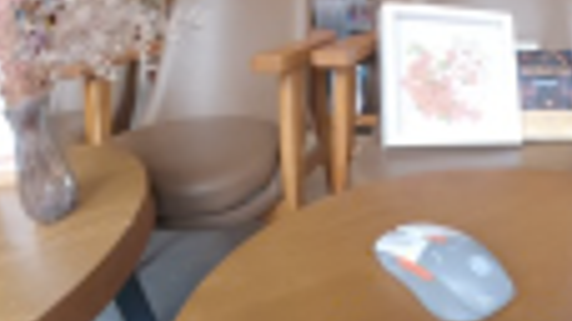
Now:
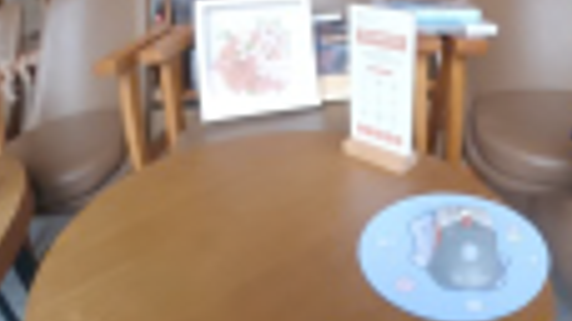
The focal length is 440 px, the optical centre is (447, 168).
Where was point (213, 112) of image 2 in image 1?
[397, 136]
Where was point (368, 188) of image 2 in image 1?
out of view
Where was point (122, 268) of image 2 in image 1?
out of view
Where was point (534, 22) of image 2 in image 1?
out of view
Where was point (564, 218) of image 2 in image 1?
out of view
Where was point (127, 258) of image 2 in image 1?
out of view
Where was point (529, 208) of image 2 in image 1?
out of view
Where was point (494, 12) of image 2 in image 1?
out of view
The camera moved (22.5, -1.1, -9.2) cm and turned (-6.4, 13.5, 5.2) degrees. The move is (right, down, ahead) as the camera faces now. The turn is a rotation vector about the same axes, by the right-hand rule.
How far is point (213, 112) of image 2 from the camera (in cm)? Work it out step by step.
Same point in image 1: (397, 136)
Lens distortion: too large to triangulate
Depth by eye ≈ 87.7 cm
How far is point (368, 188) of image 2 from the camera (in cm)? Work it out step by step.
Same point in image 1: out of view, so can't triangulate
Depth by eye ≈ 55.5 cm
